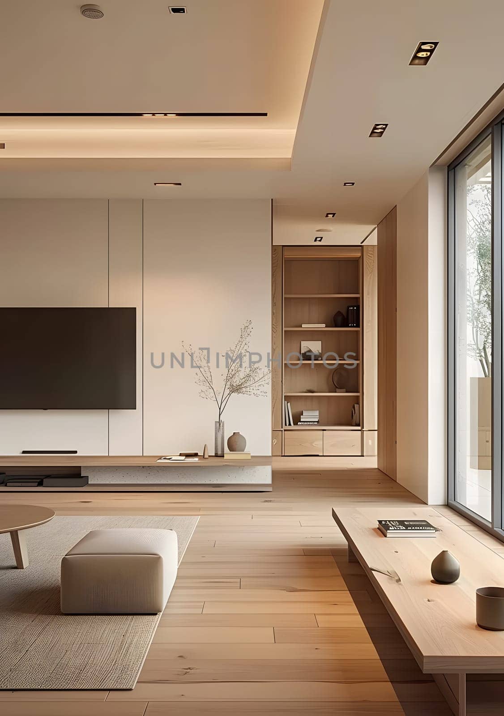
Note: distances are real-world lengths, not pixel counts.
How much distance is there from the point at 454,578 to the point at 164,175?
3932mm

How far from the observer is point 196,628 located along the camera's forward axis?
2.61 meters

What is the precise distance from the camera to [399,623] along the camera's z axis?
205 cm

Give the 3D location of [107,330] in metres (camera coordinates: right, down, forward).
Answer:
(-1.34, -0.25, 5.89)

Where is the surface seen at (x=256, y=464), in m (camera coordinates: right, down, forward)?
(0.04, 0.91, 5.43)

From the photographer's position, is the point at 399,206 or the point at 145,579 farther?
the point at 399,206

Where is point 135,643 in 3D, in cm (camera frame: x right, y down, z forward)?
(-44, 109, 244)

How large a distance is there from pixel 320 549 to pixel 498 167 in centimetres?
261

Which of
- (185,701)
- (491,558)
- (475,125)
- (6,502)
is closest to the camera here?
(185,701)

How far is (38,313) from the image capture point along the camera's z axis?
231 inches

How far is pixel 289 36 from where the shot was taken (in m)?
3.61

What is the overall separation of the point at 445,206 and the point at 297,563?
3095 mm

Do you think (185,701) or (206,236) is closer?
(185,701)

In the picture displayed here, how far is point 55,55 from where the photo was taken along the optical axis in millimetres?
3836

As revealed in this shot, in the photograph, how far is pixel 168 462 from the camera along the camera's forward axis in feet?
17.9

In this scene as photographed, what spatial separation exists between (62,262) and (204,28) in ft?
9.75

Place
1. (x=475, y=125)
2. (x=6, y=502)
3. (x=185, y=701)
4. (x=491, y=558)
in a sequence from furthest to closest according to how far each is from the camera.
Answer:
(x=6, y=502)
(x=475, y=125)
(x=491, y=558)
(x=185, y=701)

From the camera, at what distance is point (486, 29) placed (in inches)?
117

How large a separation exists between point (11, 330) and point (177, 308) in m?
1.53

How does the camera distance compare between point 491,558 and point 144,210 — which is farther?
point 144,210

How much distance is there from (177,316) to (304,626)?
12.2ft

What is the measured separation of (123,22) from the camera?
136 inches

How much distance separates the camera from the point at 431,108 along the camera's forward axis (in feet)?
12.7
